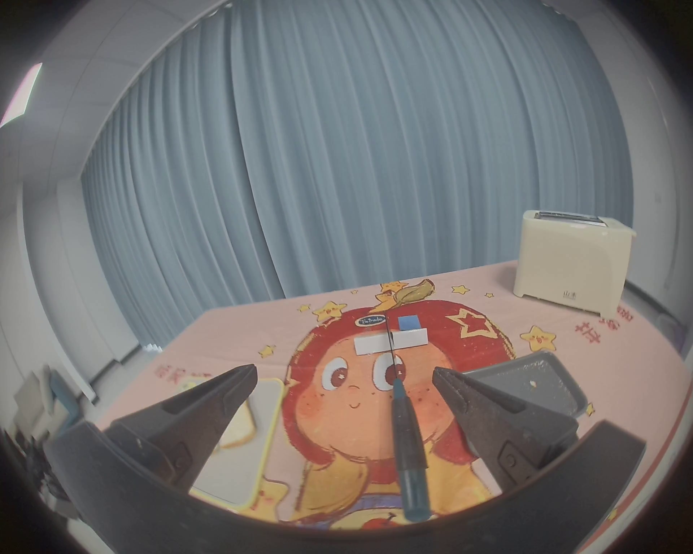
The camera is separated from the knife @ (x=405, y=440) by eleven centimetres.
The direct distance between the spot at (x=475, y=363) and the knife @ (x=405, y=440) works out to seventeen centimetres.
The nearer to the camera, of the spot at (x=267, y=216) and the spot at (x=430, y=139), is the spot at (x=430, y=139).
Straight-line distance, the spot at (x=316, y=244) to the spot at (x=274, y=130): sixty-four centimetres.
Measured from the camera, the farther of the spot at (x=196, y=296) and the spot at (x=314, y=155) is the spot at (x=196, y=296).
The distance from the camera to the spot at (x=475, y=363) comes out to twenty-one centimetres.
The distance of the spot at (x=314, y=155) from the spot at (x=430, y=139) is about fifty-seven centimetres.
